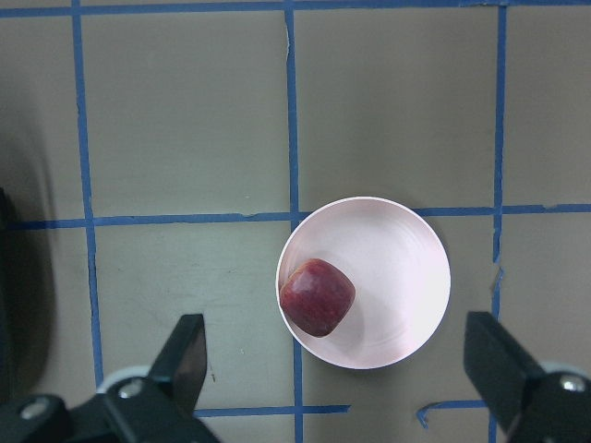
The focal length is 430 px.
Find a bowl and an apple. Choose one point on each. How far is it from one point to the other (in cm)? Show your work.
Bowl: at (372, 237), depth ≈ 50.4 cm
Apple: at (317, 295), depth ≈ 43.5 cm
Gap in the image plane ≈ 8.7 cm
Depth gap = 50.4 − 43.5 = 6.9 cm
Straight-line distance = √(gap in the image plane² + depth gap²) = √(8.7² + 6.9²) = 11.1 cm
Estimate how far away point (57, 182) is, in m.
0.498
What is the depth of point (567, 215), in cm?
51.2
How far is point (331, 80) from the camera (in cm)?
49.3
